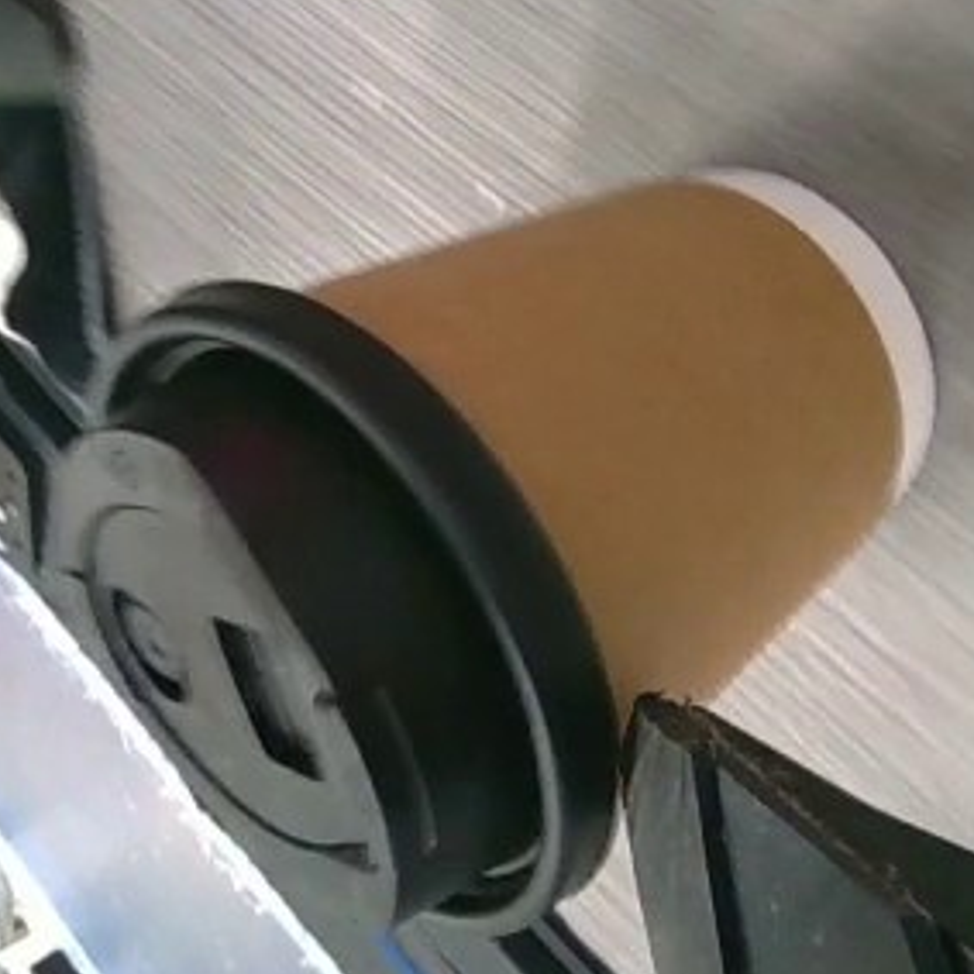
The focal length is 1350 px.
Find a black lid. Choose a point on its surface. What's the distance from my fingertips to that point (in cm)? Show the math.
Where the fingertips would meet: pixel (282, 723), depth ≈ 14.9 cm
Black lid: pixel (297, 562), depth ≈ 13.7 cm
Ahead = object depth - fingertip depth = 13.7 - 14.9 = -1.2 cm
Right of the fingertips ≈ 0.2 cm
Down from the fingertips ≈ -1.8 cm
Distance = sqrt(ahead^2 + right^2 + down^2) = sqrt((-1.2)^2 + 0.2^2 + (-1.8)^2) = 2.2 cm
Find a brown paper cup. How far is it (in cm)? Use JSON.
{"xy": [690, 363], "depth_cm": 15.9}
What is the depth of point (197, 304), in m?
0.148
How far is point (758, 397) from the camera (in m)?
0.163
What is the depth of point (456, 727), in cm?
13.9
